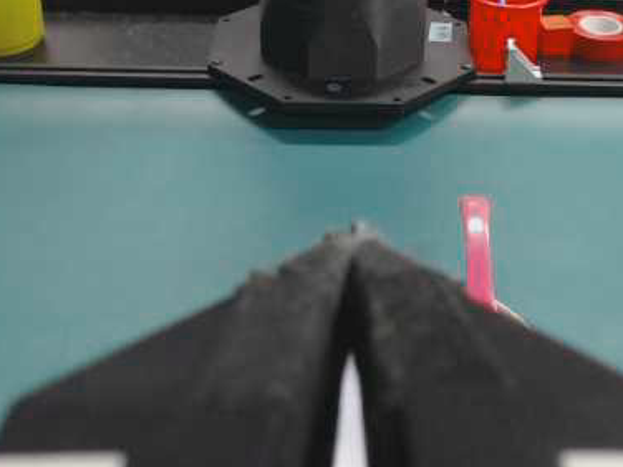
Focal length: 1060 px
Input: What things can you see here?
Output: I can see dark gripper fingers, a pink-handled object, a black mounting base, a yellow container, a red container and a red-orange roll of tape.
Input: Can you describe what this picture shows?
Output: A dark, blurry gripper reaches over a teal tabletop with a pink-handled object lying on it, and a black robot base and some colorful items stand along the far edge.
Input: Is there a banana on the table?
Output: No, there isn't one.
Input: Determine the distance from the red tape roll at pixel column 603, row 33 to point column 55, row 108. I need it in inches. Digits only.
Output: 16.3
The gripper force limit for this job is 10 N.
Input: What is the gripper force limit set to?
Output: The gripper force limit is 10 N.
